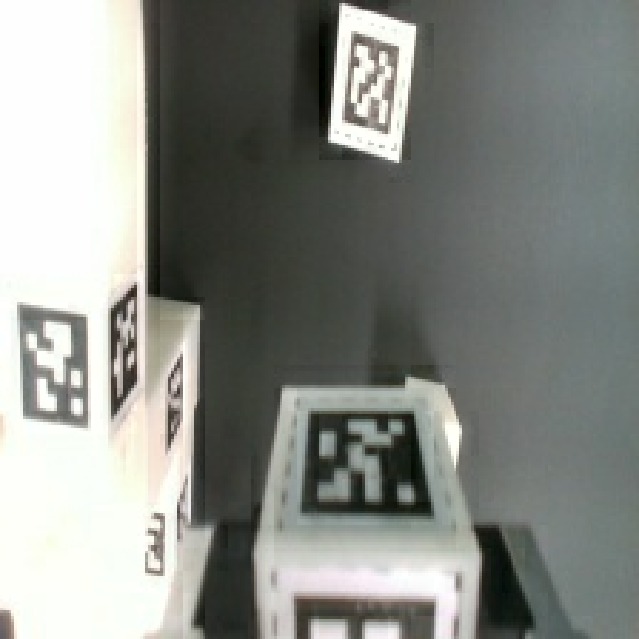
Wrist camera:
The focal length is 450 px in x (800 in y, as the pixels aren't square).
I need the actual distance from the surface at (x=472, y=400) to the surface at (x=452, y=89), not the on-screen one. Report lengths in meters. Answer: 0.092
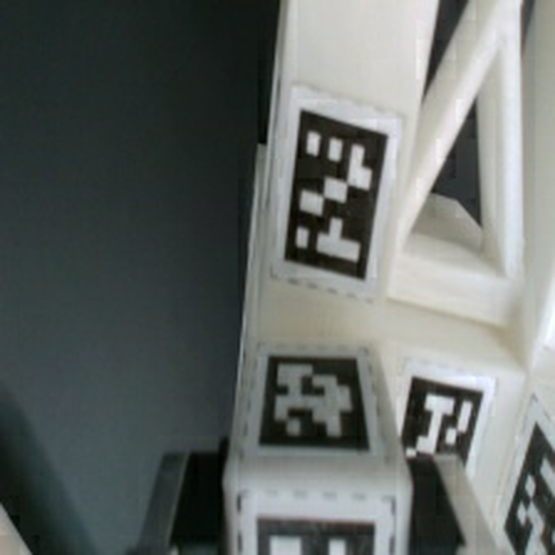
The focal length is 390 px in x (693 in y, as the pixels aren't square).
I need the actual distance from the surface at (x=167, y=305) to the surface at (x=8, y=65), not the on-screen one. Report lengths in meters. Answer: 0.091
